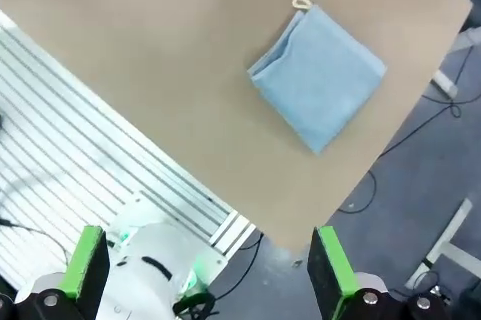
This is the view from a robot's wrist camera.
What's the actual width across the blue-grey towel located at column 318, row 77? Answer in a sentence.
It measures about 16.8 centimetres.

